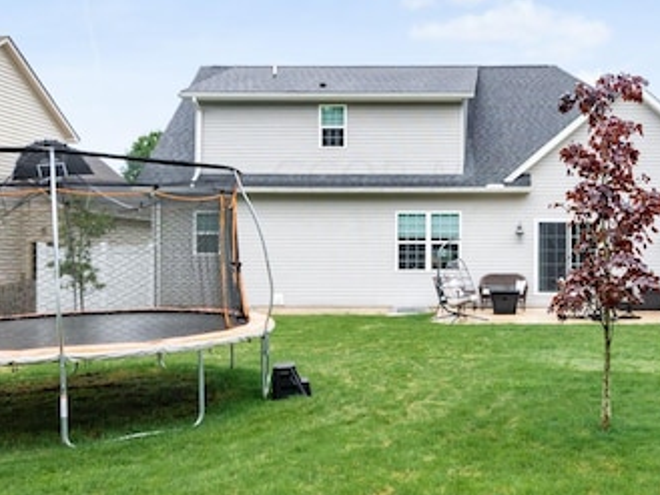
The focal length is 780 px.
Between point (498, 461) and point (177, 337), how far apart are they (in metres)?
3.37

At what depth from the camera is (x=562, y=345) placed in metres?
11.6

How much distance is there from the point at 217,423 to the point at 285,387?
1.19 meters

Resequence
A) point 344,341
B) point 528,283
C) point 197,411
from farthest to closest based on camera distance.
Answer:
point 528,283
point 344,341
point 197,411

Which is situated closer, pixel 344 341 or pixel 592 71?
pixel 592 71

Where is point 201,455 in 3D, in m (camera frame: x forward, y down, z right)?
(6.18, 1.56, -0.95)

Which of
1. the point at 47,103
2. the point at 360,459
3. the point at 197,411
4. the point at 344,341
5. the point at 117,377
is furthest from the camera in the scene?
the point at 47,103

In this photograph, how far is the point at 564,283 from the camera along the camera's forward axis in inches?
255

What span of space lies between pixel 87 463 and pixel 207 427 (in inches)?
48.0

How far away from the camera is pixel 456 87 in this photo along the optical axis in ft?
58.7

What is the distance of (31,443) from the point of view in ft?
22.6

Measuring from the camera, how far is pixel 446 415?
7.20 metres

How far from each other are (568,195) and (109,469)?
4.09 metres

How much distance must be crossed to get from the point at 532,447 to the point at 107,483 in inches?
122

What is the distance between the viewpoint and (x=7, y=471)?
598 centimetres

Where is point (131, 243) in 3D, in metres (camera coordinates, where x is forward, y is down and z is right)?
(11.64, -0.09, -2.85)

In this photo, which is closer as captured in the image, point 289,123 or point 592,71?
point 592,71

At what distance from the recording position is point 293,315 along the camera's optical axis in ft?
53.6

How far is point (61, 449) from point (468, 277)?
39.3 ft

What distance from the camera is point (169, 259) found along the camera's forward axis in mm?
11387

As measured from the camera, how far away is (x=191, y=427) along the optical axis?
7128 millimetres

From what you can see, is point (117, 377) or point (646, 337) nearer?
point (117, 377)

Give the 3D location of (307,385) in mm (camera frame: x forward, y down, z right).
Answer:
(8437, 1439, -212)
